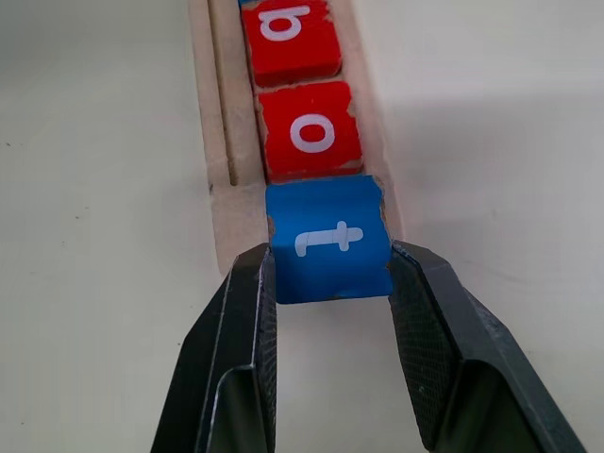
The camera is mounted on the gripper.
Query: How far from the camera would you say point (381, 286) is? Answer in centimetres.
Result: approximately 9.3 cm
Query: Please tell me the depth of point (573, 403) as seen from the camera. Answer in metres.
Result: approximately 0.110 m
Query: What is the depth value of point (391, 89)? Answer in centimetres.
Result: approximately 13.3 cm
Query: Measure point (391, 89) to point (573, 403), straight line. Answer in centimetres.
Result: approximately 11.5 cm
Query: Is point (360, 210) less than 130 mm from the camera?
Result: yes
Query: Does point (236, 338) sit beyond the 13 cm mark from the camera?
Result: no
